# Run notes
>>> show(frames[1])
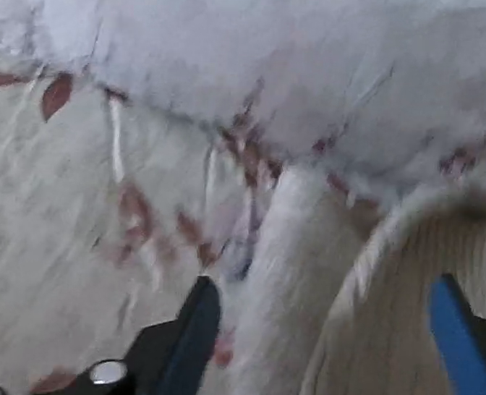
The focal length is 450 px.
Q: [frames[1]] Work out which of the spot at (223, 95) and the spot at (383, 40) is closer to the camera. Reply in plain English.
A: Of the spot at (223, 95) and the spot at (383, 40), the shallower in depth is the spot at (383, 40).
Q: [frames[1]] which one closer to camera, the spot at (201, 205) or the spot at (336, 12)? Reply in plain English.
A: Of the spot at (201, 205) and the spot at (336, 12), the shallower in depth is the spot at (336, 12).
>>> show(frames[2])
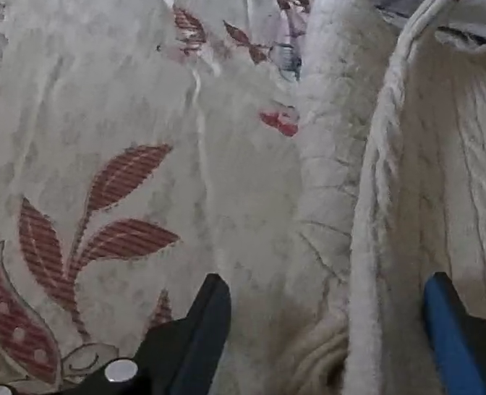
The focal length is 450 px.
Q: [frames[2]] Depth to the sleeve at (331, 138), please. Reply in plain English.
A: As far as I can tell, the sleeve at (331, 138) is 5.8 inches from the camera.
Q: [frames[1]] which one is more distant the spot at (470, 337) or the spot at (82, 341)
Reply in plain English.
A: Comparing the spot at (470, 337) with the spot at (82, 341), the object at greater depth is the spot at (82, 341).
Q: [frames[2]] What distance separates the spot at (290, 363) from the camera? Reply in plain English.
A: The camera's distance to the spot at (290, 363) comes out to 4.6 inches.
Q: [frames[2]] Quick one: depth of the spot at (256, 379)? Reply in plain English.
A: From the lens, the spot at (256, 379) is about 4.6 inches away.
